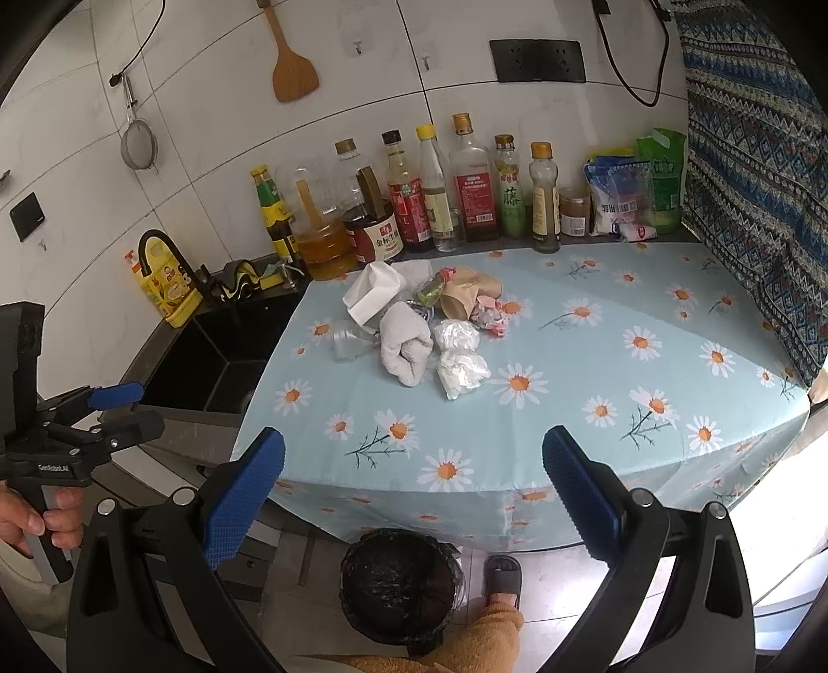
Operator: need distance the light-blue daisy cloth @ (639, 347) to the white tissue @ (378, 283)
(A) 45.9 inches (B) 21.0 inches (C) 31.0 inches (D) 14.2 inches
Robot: D
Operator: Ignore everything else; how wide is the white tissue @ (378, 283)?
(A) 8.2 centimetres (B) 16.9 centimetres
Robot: A
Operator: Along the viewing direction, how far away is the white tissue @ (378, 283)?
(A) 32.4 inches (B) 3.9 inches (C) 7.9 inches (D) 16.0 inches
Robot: D
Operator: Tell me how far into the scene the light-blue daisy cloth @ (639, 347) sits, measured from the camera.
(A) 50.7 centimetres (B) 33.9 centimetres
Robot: B
